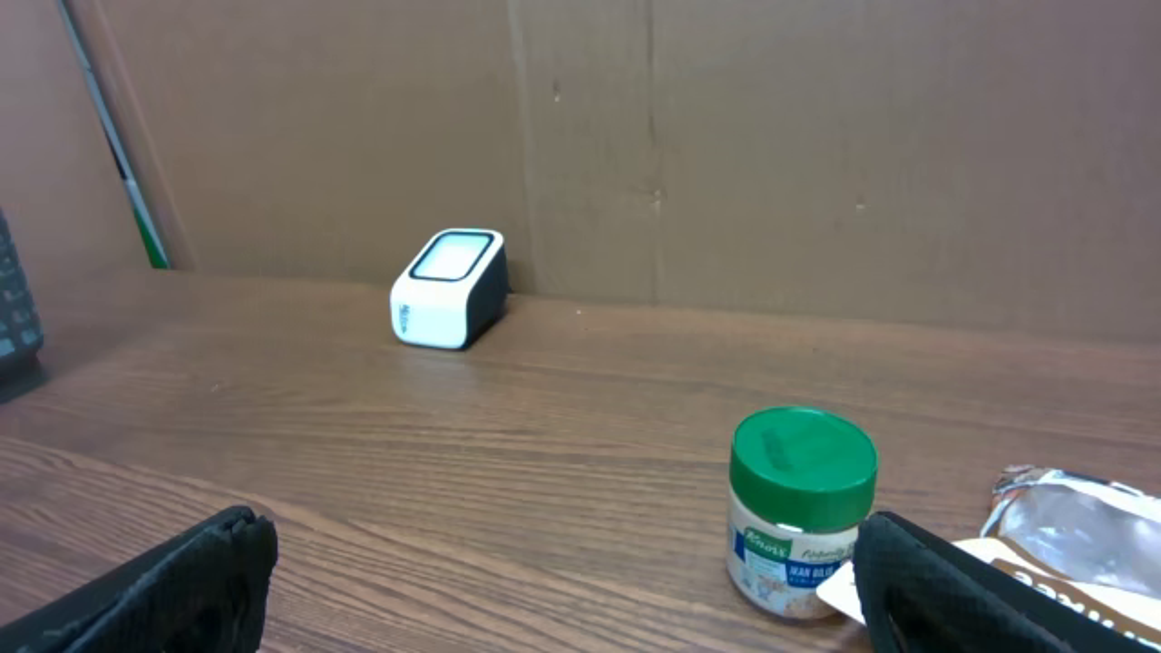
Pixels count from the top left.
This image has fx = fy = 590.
1. If arms enter from the left and right edges of the photo and the nearer arm always does the grasp, should the left arm take the jar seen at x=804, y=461?
a) no b) yes
a
2. Would the left-right distance between the jar and the white barcode scanner start shrinking if the jar rolled toward the right of the picture?
a) yes b) no
b
3. If this scene were split into depth-ordered layers for compositing, would the layer for the white barcode scanner sit below the layer for the jar?
a) no b) yes
b
